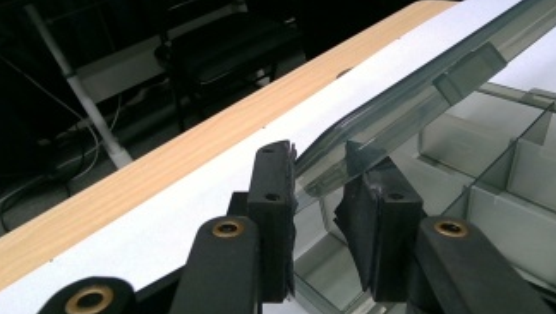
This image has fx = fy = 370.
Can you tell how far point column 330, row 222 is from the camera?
I'd estimate 22.8 cm.
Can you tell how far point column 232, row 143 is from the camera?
I'd estimate 38.1 cm.
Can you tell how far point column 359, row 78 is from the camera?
I'd estimate 38.1 cm.
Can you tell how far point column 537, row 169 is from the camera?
I'd estimate 20.4 cm.
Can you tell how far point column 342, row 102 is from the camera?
I'd estimate 35.3 cm.
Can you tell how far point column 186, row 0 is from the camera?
I'd estimate 97.8 cm.
